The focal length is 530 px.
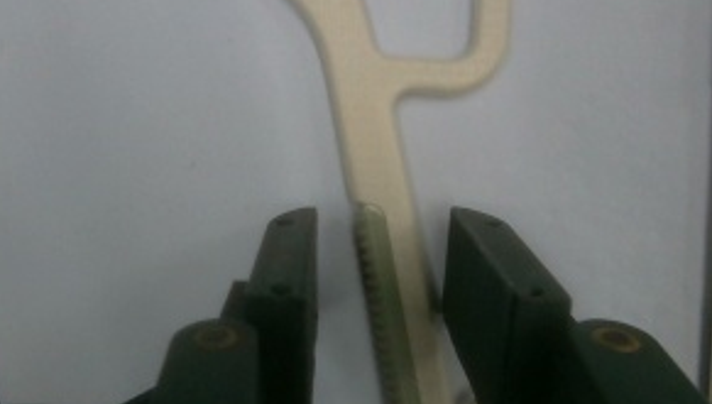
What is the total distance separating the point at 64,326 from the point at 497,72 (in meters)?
0.10

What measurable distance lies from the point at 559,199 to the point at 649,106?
1.04 inches

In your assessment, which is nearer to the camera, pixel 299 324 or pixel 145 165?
pixel 299 324

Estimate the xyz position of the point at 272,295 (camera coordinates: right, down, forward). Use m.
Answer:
(-0.011, 0.012, 0.068)

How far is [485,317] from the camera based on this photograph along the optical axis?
7.5 cm

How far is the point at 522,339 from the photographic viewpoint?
67 millimetres

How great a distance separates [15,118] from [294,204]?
6.1 cm

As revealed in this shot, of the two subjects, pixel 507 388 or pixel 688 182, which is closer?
pixel 507 388

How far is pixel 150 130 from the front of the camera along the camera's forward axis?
109 millimetres

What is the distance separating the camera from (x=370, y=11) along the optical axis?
109 millimetres

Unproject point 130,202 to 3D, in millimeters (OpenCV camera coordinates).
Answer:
(-47, 0, 109)

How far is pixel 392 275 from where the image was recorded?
0.11 metres

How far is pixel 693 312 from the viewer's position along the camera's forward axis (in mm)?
112

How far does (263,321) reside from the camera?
0.07 m

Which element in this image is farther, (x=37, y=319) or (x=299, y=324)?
(x=37, y=319)

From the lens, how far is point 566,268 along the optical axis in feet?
0.36

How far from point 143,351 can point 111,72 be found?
0.06 m

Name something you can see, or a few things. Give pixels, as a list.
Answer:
- hanger (356, 69)
